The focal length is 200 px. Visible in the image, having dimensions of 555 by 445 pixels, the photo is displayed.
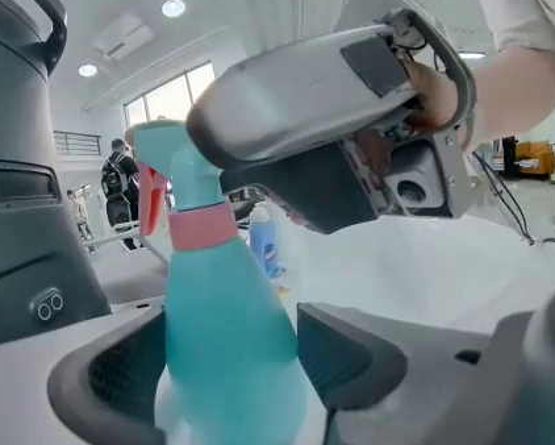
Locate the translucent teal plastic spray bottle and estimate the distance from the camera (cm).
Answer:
[228, 324], 8.6 cm

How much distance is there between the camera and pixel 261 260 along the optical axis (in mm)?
289

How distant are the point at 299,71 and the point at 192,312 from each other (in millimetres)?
101

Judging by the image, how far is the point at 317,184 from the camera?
122 mm

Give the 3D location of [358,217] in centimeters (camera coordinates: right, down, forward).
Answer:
(5.7, -0.3, 14.1)

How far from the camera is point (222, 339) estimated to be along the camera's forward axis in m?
0.09

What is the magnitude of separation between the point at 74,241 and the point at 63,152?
614.2cm

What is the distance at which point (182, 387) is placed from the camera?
0.09 metres

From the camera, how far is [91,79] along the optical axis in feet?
10.26

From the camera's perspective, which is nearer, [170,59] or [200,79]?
[170,59]

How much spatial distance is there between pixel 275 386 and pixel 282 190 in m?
0.11

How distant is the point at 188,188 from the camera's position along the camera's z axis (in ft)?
0.28

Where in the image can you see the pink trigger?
(150, 199)

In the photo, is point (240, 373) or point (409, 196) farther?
point (409, 196)

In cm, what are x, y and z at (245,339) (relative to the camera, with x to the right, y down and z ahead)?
(-1.3, 5.7, 8.9)

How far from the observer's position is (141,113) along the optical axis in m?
4.38

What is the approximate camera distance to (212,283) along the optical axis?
87 mm

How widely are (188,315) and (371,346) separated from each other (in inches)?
3.15

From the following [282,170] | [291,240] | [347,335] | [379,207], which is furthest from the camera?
[291,240]
